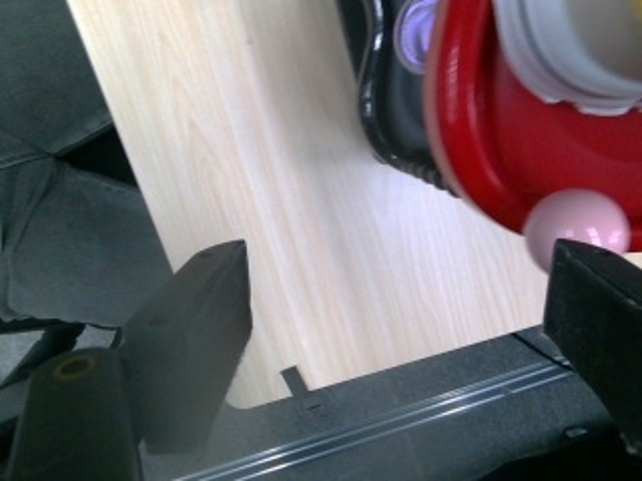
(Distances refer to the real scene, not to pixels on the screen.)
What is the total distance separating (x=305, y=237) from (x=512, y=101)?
1.137ft

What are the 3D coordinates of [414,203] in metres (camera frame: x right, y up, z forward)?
(0.104, 0.041, 0.475)

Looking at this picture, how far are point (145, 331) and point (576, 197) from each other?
0.421 feet

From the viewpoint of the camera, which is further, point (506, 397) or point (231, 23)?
point (506, 397)

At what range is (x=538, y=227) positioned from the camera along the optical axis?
13.7 centimetres

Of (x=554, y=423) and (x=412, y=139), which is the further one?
(x=554, y=423)

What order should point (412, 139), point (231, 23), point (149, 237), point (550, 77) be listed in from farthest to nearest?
point (149, 237) → point (231, 23) → point (412, 139) → point (550, 77)

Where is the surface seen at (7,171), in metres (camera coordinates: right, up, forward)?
(-0.362, 0.080, 0.538)

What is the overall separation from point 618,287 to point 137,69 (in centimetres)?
46.3

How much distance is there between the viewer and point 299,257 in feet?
1.607

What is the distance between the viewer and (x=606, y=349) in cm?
7.6

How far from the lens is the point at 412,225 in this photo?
0.481m

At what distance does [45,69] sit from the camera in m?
0.526

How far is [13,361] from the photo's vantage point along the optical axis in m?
1.238

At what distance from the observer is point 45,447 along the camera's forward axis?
0.054 metres

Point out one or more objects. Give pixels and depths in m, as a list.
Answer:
- pink knob (578, 227): 0.127 m

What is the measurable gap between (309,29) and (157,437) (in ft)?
1.401

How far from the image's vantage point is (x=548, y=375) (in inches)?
49.96
